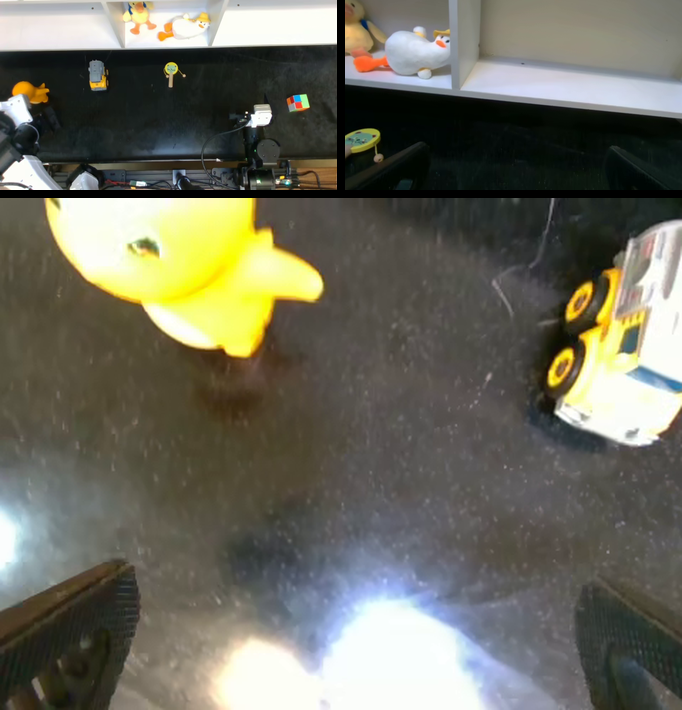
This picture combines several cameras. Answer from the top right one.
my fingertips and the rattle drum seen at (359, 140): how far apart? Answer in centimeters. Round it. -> 31 cm
